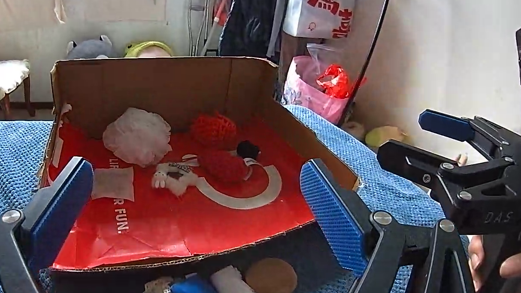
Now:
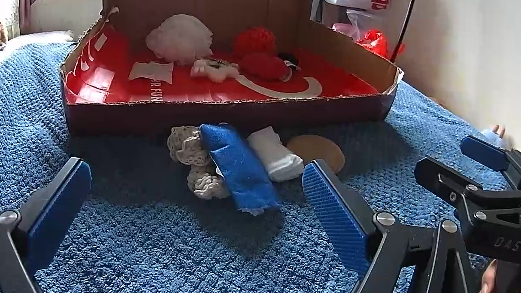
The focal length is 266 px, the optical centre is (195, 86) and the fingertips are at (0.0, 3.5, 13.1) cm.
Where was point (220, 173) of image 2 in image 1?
out of view
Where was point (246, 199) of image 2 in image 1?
out of view
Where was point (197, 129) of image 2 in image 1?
[167, 287]
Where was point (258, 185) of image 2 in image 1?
out of view
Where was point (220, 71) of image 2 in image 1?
[181, 183]
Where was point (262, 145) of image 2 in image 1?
[224, 283]
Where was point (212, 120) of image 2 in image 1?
[178, 270]
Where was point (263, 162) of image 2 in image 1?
out of view
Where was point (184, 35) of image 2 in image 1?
[143, 139]
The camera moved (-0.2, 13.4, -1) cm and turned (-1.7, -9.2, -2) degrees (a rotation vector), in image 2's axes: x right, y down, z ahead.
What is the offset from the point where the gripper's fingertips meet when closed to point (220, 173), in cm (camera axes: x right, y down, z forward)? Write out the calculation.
Match in image 1: out of view, so can't triangulate
Estimated depth: about 16.2 cm
Right of the camera: about 1.6 cm
Down from the camera: about 5.5 cm
From the fingertips = (right, down, depth) - fingertips = (1.6, 5.5, 16.2) - (0.0, 3.5, 13.1) = (1.6, 2.0, 3.1) cm
Would closing now pinch that exact spot? no
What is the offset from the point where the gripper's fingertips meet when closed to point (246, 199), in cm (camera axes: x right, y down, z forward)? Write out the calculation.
Match in image 1: out of view, so can't triangulate
Estimated depth: about 14.7 cm
Right of the camera: about 3.1 cm
Down from the camera: about 6.8 cm
From the fingertips = (right, down, depth) - fingertips = (3.1, 6.8, 14.7) - (0.0, 3.5, 13.1) = (3.1, 3.3, 1.6) cm
Would closing now pinch that exact spot? no
